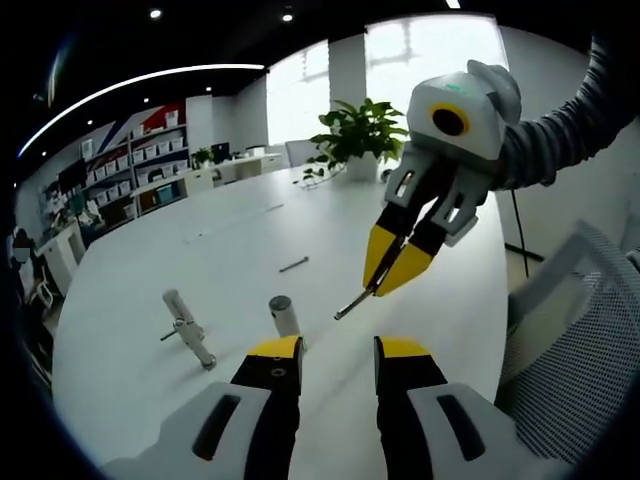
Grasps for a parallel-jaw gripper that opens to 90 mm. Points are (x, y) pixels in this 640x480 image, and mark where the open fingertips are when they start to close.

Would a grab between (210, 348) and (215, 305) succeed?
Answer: No

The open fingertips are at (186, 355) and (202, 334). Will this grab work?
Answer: Yes

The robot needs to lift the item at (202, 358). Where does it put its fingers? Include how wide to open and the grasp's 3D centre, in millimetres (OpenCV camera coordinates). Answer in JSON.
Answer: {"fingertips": [[180, 354], [208, 334]], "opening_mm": 37, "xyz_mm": [-128, 91, 148]}

